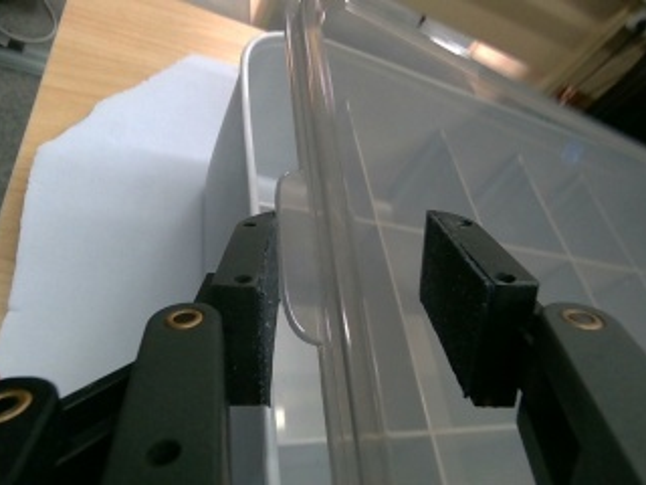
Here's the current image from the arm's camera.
[request] Find the distance between the point at (59, 229) and the camera. (in millimeters) Answer in a sentence.
[reply] The point at (59, 229) sits 178 millimeters from the camera.
[request] Could you estimate how far the point at (338, 211) is from the camera in millimeters? Answer in a sentence.
[reply] The point at (338, 211) appears at a camera distance of 111 millimeters.
[request] distance between the point at (580, 275) and the point at (338, 211) in millimeters? Answer in a sentence.
[reply] The actual distance between the point at (580, 275) and the point at (338, 211) is close to 221 millimeters.
[request] Taking depth into account, what's the distance between the point at (103, 47) and the point at (206, 59) in millimeters? Answer in a sentence.
[reply] The Euclidean distance from the point at (103, 47) to the point at (206, 59) measures 64 millimeters.
[request] I need to know which is nearer the camera, the point at (580, 275) or the point at (124, 217). Answer in a sentence.
[reply] Measured from the camera, the closer of the point at (580, 275) and the point at (124, 217) is the point at (124, 217).
[request] how far away is the point at (186, 108) from the camera in this shot
(in millimeters) Answer in a sentence.
[reply] The image puts the point at (186, 108) at a depth of 250 millimeters.
[request] From the point at (186, 108), how far is the point at (59, 229) in millimeters? Answer in a sentence.
[reply] In the real scene, the point at (186, 108) and the point at (59, 229) are separated by 106 millimeters, point to point.
